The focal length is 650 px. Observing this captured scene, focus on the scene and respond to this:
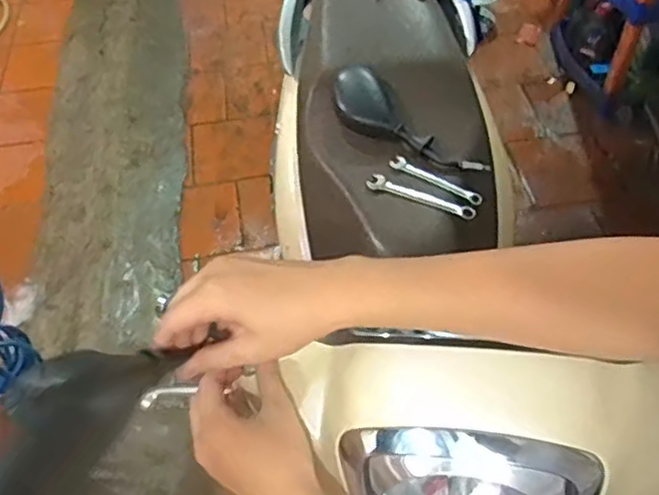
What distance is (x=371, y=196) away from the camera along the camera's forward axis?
3.377 ft

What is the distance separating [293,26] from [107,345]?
3.157 feet

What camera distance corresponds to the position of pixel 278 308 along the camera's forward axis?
451mm

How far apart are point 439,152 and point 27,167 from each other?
1.686m

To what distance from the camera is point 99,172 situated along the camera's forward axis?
2.104 m

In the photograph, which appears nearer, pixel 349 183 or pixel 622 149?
pixel 349 183

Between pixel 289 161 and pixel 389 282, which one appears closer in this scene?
pixel 389 282

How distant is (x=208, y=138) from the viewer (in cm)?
226.6

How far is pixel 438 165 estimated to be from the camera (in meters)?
1.043

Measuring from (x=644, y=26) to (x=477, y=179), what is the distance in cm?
133.3

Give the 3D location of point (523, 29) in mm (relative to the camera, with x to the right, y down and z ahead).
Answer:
(741, -831, 2473)

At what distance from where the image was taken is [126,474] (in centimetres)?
148.5

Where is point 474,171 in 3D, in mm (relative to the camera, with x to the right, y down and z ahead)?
(230, -121, 1032)

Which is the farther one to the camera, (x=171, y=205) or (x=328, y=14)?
(x=171, y=205)

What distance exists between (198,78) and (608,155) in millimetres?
1490

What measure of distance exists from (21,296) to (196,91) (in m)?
0.992

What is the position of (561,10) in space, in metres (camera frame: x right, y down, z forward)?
(0.871, -0.888, 2.432)

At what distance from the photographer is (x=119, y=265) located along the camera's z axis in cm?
185.8

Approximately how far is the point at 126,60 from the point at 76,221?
807 mm

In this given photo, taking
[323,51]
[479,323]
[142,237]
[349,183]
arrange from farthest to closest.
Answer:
[142,237]
[323,51]
[349,183]
[479,323]

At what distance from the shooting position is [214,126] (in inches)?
91.11

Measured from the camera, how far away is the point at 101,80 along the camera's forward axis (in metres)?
2.407

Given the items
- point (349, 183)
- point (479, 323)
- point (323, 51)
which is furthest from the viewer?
point (323, 51)
